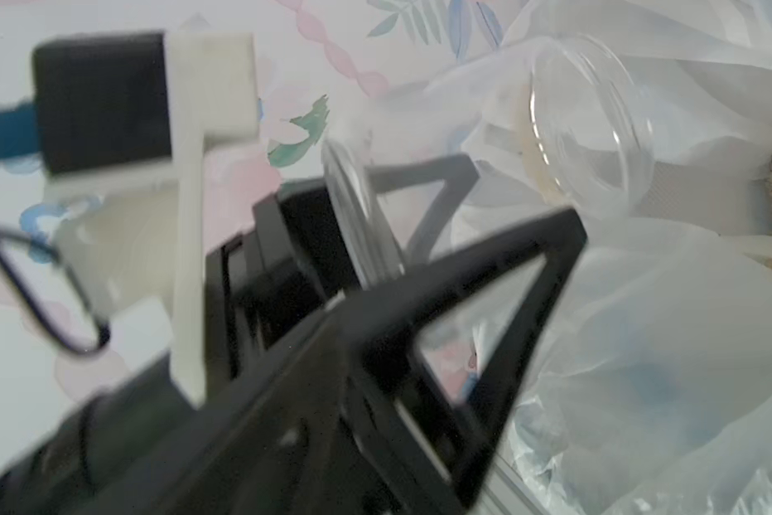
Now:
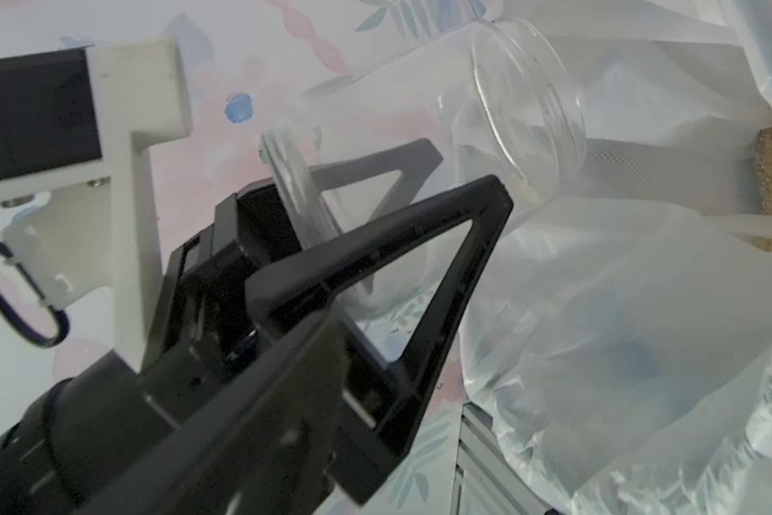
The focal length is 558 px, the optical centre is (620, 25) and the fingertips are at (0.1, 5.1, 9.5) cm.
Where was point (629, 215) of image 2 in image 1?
[646, 233]
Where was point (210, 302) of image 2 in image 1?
[264, 320]
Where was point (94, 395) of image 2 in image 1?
[131, 415]
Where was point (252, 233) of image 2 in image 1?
[299, 244]
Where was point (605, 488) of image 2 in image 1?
out of view
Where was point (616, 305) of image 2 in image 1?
[636, 326]
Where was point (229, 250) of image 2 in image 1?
[284, 264]
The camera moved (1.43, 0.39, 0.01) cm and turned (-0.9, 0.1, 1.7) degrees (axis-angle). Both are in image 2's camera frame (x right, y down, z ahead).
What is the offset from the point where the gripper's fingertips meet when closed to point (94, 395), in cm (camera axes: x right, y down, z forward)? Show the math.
Same point in image 1: (131, 415)
Lens distortion: small
Corrected for the turn = (131, 415) rotated by (0.9, -0.1, -1.7) degrees = (146, 417)
Parallax in x = 146 - 94 = 52 px
Pixels from centre = 146 - 620 = -474 px
Depth = (focal length * move right - pixels from centre * move ahead) / parallax = (558 * 1.43 - (-474) * 0.01) / 52 = (797.94 - (-4.74)) / 52 = 802.68 / 52 = 15.4 cm
Right of the camera ≈ -14.5 cm
Down from the camera ≈ 9.6 cm
From the fingertips = (right, down, depth) - fingertips = (-14.5, 9.6, 15.4) - (0.1, 5.1, 9.5) = (-14.6, 4.5, 5.9) cm
Would the fingertips close on that exact spot? no
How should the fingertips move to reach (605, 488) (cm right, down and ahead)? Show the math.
Same point in image 1: out of view, so can't triangulate
Depth ≈ 21.3 cm
Right of the camera ≈ -0.5 cm
Down from the camera ≈ 16.5 cm
From the fingertips = (right, down, depth) - fingertips = (-0.5, 16.5, 21.3) - (0.1, 5.1, 9.5) = (-0.6, 11.4, 11.8) cm
Would the fingertips close on that exact spot? no
